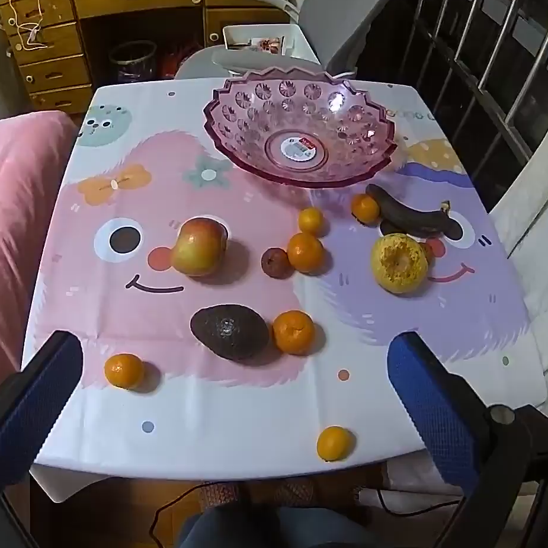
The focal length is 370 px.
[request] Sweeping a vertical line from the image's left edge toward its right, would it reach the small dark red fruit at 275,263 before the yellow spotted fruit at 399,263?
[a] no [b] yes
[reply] [b] yes
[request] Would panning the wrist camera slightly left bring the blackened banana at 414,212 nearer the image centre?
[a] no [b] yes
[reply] [a] no
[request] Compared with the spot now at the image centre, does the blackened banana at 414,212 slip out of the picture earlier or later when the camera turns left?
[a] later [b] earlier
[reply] [b] earlier
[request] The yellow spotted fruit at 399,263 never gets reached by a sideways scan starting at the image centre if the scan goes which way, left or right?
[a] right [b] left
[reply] [b] left
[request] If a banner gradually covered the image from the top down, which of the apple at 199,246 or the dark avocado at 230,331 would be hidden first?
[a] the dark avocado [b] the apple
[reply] [b] the apple
